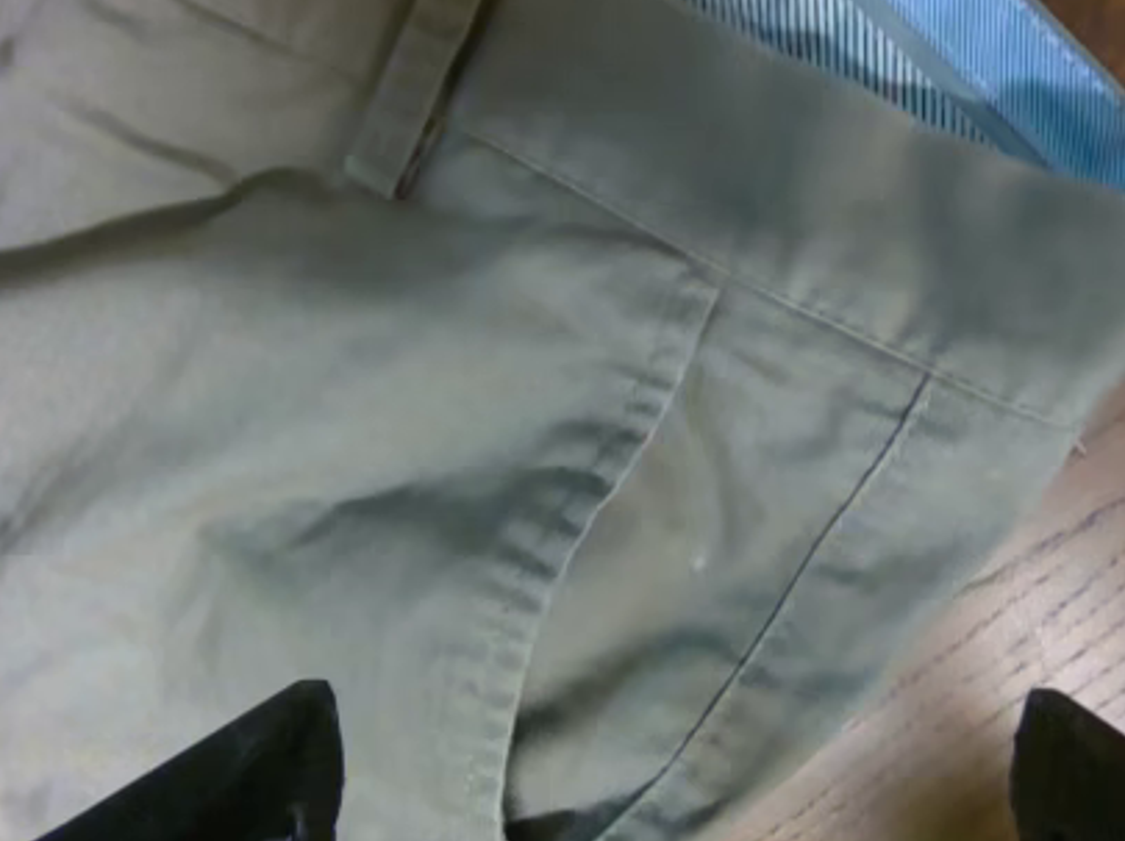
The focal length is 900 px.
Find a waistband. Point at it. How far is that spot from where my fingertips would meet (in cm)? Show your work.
Where the fingertips would meet: pixel (676, 760), depth ≈ 9.5 cm
Waistband: pixel (1004, 270), depth ≈ 16.2 cm
Forward = object depth - fingertip depth = 16.2 - 9.5 = 6.7 cm
Right of the fingertips ≈ 5.9 cm
Down from the fingertips ≈ -6.3 cm
Distance = sqrt(forward^2 + right^2 + down^2) = sqrt(6.7^2 + 5.9^2 + (-6.3)^2) = 10.9 cm
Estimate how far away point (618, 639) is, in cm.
19.5
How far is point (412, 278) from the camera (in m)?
0.172
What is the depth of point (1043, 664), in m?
0.190
